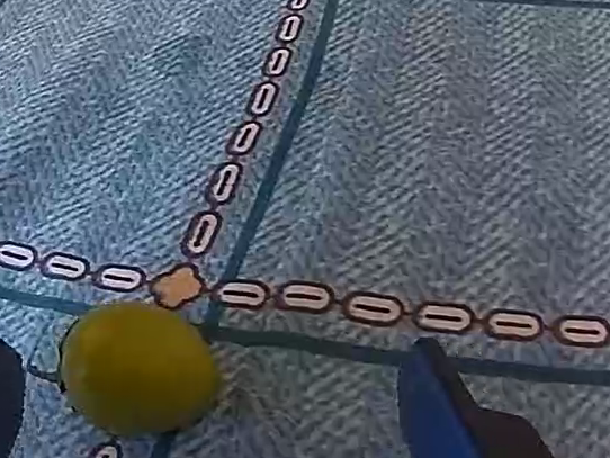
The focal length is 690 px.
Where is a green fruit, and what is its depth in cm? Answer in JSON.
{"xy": [141, 370], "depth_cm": 12.9}
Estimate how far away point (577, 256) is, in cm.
14.4
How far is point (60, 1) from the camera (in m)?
0.253
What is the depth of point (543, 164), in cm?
16.2
